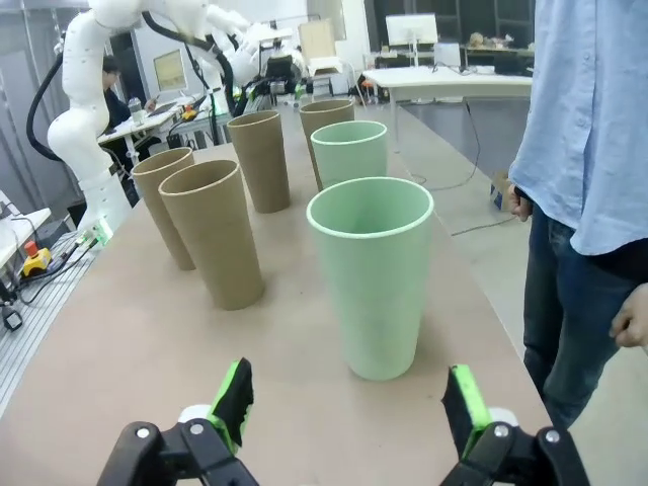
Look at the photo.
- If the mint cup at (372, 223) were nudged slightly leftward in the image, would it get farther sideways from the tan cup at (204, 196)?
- no
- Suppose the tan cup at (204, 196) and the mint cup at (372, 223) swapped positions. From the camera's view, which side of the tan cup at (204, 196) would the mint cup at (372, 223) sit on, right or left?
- left
